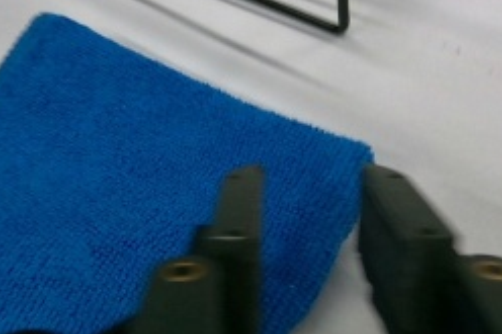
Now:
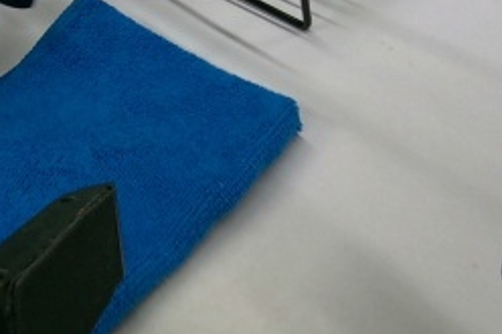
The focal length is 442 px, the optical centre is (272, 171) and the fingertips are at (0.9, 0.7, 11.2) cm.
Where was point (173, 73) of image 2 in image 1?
[183, 114]
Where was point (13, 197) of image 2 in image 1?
out of view
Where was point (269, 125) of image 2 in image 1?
[343, 187]
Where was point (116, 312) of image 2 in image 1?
out of view
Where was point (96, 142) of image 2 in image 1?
[93, 232]
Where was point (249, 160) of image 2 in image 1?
[325, 244]
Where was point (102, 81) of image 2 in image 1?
[85, 132]
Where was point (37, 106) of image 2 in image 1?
out of view
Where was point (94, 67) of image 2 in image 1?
[71, 112]
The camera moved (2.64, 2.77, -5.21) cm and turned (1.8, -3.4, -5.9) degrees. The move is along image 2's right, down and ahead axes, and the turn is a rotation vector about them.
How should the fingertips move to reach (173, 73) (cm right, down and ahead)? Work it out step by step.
In image 1: (183, 114)
Lens distortion: small
Without the rotation = (183, 114) rotated by (-1.8, 3.4, 5.9) degrees = (216, 121)
Shift in y = 121 - 73 = 48 px
Pixels from centre = 121 - 171 = -50 px
Depth = (focal length * move down - pixels from centre * move ahead) / shift = (442 * 2.77 - (-50) * (-5.21)) / 48 = (1224.34 - 260.5) / 48 = 963.84 / 48 = 20.1 cm
Right of the camera = (x - centre x) * depth / focal length = (173 - 272) * 20.1 / 442 = -4.5 cm
Down from the camera = (y - centre y) * depth / focal length = (73 - 171) * 20.1 / 442 = -4.5 cm
Offset = (right, down, depth) - fingertips = (-4.5, -4.5, 20.1) - (0.9, 0.7, 11.2) = (-5.4, -5.2, 8.9) cm
Would the fingertips close on that exact spot? no
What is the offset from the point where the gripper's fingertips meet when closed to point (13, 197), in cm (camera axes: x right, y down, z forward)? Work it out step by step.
In image 1: out of view, so can't triangulate
Depth ~ 18.1 cm
Right of the camera = (x - centre x) * depth / focal length = (13 - 272) * 18.1 / 442 = -10.6 cm
Down from the camera = (y - centre y) * depth / focal length = (197 - 171) * 18.1 / 442 = 1.1 cm
Offset = (right, down, depth) - fingertips = (-10.6, 1.1, 18.1) - (0.9, 0.7, 11.2) = (-11.5, 0.4, 6.9) cm
Would the fingertips close on that exact spot? no
